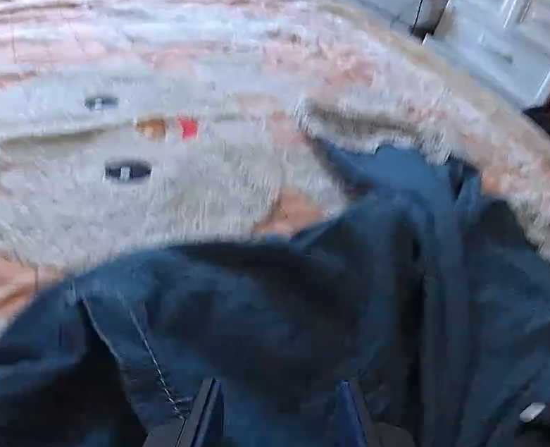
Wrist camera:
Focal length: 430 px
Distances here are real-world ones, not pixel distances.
Q1. Next, the distance between the spot at (391, 123) and the spot at (274, 70).
A1. 152mm

Q2. distance from the spot at (60, 138) to the spot at (301, 30)?
A2. 502mm

Q3. Estimate the camera's range to the spot at (111, 53).
A3. 444mm

Q4. Estimate the distance from the camera to the spot at (274, 70).
A4. 497mm

Q5. For this image, determine the depth of the spot at (60, 138).
A5. 300mm

Q6. depth of the spot at (391, 123)
A6. 455mm

Q7. What's the depth of the spot at (301, 30) in this frame?
A7. 679mm

